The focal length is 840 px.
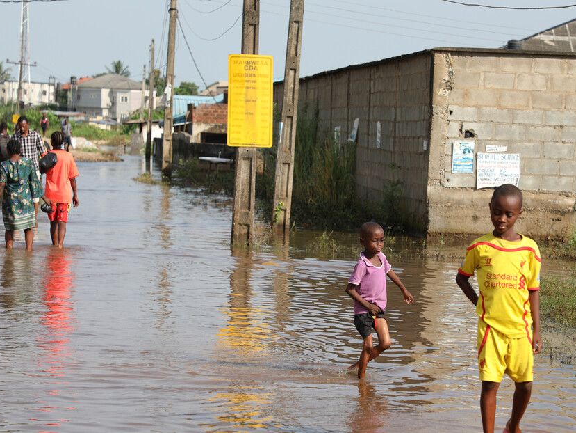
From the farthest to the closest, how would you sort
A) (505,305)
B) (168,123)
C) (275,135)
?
(168,123) > (275,135) > (505,305)

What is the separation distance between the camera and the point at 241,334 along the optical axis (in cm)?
730

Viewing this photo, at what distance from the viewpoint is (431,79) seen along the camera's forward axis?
44.6 feet

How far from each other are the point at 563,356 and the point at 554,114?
784 cm

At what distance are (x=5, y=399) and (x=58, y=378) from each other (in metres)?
0.52

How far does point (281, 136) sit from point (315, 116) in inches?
293

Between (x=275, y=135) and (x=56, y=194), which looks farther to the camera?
(x=275, y=135)

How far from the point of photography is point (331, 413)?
5239 millimetres

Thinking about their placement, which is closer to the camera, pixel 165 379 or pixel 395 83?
pixel 165 379

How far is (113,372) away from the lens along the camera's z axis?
602 centimetres

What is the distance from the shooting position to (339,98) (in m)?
19.8

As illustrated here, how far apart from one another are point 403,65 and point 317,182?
3.36m

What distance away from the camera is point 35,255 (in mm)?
11423

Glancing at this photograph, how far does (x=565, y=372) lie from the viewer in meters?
6.16

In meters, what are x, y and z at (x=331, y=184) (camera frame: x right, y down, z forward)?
(0.89, -0.67, 17.37)

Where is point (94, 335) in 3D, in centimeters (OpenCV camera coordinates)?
(-162, 100, 712)

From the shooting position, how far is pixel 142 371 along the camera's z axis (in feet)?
19.9

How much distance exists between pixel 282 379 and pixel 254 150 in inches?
283

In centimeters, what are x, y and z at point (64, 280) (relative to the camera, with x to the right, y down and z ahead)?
(-255, 73, 969)

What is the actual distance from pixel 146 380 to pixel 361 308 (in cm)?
160

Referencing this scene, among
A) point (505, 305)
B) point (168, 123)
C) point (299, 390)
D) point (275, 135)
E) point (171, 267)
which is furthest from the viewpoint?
point (168, 123)

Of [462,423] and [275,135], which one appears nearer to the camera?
[462,423]

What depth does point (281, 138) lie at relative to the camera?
14830 mm
